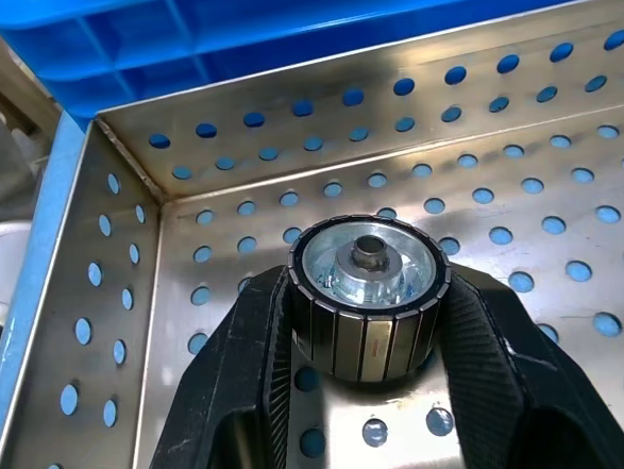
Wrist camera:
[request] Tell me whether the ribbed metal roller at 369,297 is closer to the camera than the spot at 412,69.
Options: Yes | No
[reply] Yes
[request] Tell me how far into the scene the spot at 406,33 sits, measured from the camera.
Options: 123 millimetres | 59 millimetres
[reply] 123 millimetres
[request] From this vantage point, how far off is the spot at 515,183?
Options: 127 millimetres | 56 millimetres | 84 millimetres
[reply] 127 millimetres
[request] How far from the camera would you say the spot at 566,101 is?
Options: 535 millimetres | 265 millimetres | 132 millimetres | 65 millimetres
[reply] 132 millimetres
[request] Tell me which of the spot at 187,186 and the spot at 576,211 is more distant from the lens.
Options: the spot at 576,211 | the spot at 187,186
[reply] the spot at 187,186
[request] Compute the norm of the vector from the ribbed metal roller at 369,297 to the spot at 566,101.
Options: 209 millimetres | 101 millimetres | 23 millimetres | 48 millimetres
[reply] 101 millimetres
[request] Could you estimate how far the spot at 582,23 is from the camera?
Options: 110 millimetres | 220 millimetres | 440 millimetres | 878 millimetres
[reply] 110 millimetres
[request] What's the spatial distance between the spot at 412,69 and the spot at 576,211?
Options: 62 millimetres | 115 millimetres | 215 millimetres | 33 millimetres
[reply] 62 millimetres
